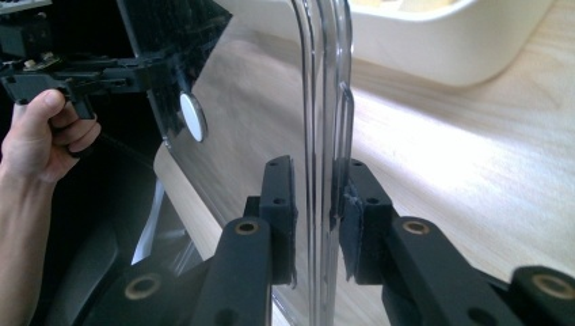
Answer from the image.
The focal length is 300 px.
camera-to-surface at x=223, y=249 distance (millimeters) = 62
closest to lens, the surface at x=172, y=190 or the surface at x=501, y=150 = surface at x=501, y=150
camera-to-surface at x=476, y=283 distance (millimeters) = 52
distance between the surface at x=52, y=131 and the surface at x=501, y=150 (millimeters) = 414
